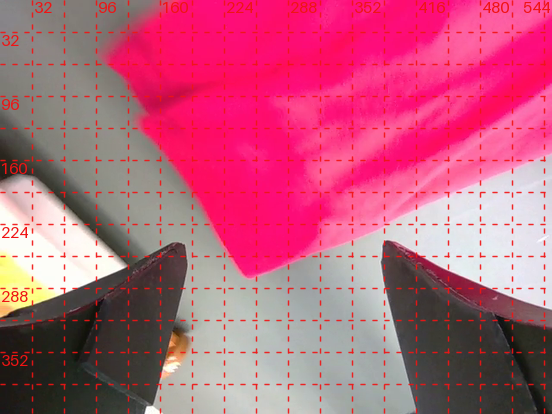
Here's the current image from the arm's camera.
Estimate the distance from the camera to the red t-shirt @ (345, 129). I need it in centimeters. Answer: Approximately 18.8 cm.
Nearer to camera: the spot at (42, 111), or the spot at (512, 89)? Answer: The spot at (512, 89) is closest.
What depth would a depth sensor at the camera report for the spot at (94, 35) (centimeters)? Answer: I'd estimate 18.4 cm.
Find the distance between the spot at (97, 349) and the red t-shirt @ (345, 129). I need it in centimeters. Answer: 15.6 cm
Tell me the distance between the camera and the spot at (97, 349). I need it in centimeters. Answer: 8.0 cm or so.
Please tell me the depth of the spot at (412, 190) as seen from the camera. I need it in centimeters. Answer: Its depth is about 20.6 cm.
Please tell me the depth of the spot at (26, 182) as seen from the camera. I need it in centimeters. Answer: Approximately 20.8 cm.
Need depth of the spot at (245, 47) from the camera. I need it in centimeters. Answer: That's 17.2 cm.
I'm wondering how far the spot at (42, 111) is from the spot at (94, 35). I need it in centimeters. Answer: I'd say 6.5 cm.
